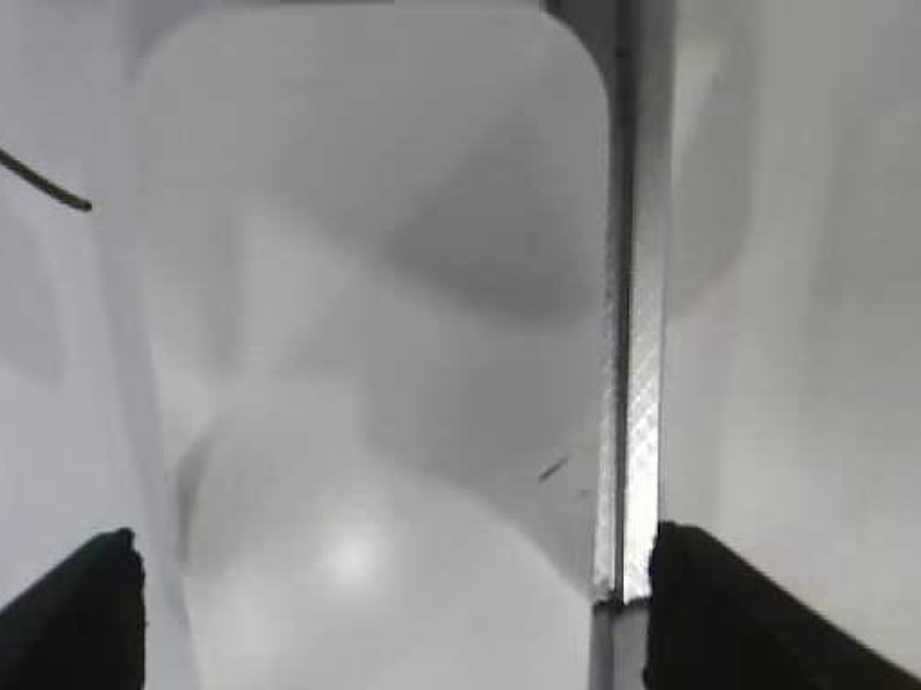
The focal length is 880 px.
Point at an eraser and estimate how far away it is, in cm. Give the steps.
Position in the image: (379, 361)
Opposite edges: (165, 426), (599, 408)
Size in pixels = sqrt((599 - 165)^2 + (426 - 408)^2) = 434 px
Actual size ≈ 6.1 cm
Distance = focal length * actual size / size in pixels = 880 * 6.1 / 434 = 12.4 cm
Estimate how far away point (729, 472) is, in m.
0.168
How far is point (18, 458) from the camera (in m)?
0.164
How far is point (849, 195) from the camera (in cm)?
14.7
